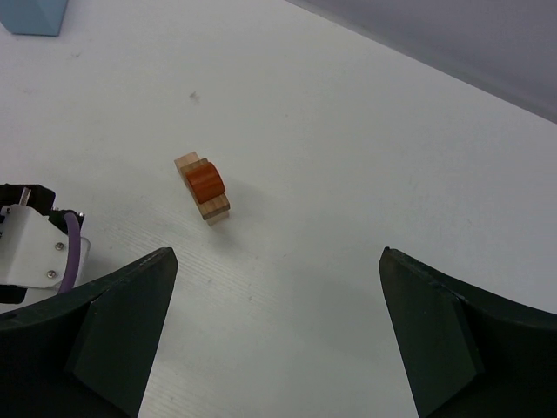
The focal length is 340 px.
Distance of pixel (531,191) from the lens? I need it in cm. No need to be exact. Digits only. 50
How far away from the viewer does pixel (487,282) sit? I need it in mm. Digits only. 442
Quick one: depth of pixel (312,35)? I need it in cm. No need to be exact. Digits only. 57
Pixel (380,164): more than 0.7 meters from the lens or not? No
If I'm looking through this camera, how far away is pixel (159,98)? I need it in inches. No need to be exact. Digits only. 20
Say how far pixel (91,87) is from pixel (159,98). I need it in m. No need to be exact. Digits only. 0.10
